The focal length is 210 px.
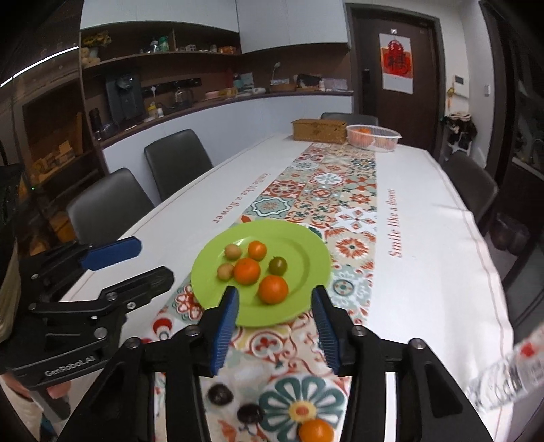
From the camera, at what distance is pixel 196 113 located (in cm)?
113.2

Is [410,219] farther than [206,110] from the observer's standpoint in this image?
No

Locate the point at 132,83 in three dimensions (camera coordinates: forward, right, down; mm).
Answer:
(871, -950, -1002)

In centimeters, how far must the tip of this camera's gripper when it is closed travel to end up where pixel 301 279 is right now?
17.8

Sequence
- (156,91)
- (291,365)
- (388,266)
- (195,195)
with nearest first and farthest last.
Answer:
(291,365) → (388,266) → (195,195) → (156,91)

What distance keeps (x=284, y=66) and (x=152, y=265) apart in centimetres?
221.4

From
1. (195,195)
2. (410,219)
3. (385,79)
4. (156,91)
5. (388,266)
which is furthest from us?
(385,79)

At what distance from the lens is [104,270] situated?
36.1cm

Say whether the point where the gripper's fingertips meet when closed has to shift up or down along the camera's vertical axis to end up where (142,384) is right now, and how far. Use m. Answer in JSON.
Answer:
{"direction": "down", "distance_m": 0.018}

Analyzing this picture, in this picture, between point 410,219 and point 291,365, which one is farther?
point 410,219

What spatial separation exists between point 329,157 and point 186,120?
93.8 centimetres

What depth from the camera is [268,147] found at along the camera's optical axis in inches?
35.75

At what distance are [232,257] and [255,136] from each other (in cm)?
175.4

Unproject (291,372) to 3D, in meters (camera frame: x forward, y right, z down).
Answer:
(0.202, 0.019, 0.158)

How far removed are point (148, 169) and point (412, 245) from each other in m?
1.168

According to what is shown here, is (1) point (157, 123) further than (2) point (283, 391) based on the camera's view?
Yes

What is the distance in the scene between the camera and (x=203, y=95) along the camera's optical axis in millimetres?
1580

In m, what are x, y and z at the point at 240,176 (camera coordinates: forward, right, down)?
(0.651, -0.110, -0.184)

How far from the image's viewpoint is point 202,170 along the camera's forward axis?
1.139 metres

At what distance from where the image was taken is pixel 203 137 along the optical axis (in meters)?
1.247

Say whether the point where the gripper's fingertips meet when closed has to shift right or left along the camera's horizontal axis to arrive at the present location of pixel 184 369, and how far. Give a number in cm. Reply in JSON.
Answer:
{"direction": "left", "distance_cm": 3.2}

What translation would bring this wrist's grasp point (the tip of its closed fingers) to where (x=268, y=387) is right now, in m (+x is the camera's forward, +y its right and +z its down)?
(0.059, -0.009, 0.134)

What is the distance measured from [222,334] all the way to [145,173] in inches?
44.32

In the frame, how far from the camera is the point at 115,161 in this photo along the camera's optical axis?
29.39 inches

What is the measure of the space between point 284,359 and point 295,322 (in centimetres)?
5.4

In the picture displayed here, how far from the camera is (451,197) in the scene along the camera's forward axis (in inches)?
18.07

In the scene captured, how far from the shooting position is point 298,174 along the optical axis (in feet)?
2.039
